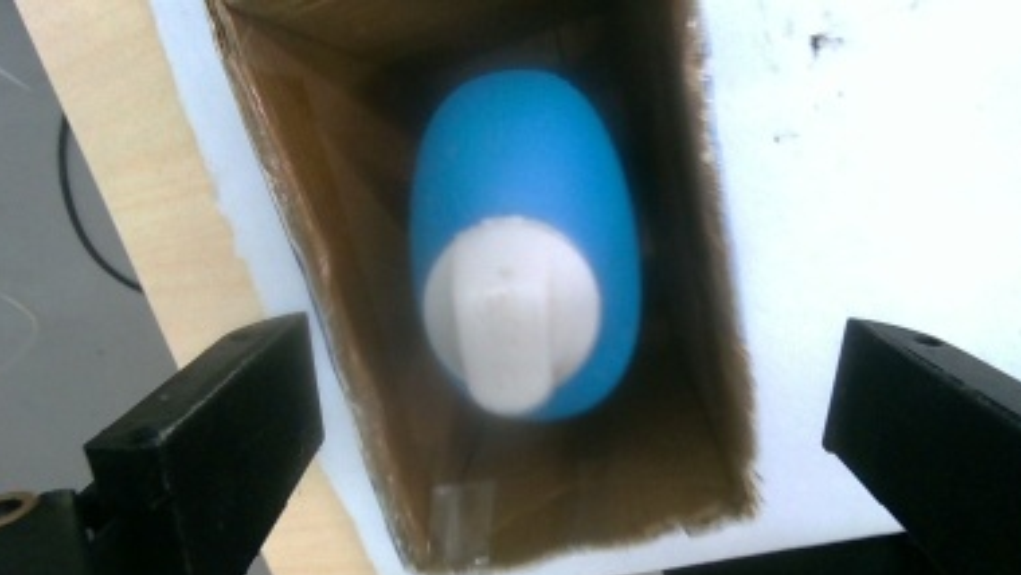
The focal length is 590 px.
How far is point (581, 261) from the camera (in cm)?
10.6
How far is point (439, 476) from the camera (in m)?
0.187
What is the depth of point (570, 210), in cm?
11.7
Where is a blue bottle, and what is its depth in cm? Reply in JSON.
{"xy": [522, 221], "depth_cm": 10.8}
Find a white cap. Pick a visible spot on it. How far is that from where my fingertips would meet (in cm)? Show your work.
Where the fingertips would meet: pixel (563, 361), depth ≈ 11.4 cm
White cap: pixel (511, 299), depth ≈ 9.8 cm
Ahead = object depth - fingertip depth = 9.8 - 11.4 = -1.6 cm
Right of the fingertips ≈ -1.0 cm
Down from the fingertips ≈ -1.1 cm
Distance = √(ahead² + right² + down²) = √((-1.6)² + (-1.0)² + (-1.1)²) = 2.2 cm
